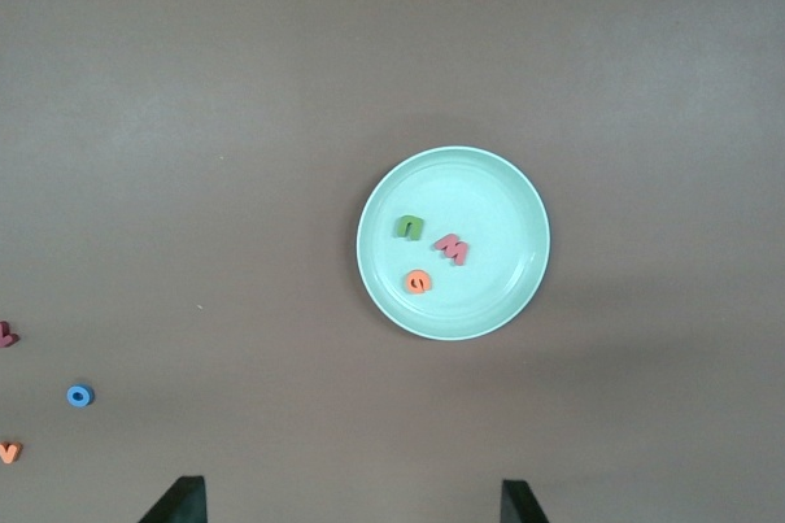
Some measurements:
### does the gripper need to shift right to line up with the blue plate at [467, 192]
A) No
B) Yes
B)

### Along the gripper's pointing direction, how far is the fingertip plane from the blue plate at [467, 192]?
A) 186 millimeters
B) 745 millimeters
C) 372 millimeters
C)

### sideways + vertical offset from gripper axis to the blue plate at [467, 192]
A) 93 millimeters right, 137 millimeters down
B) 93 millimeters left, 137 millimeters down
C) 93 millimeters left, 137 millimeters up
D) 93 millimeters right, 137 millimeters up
D)

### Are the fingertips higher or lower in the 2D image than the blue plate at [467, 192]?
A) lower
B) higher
A)

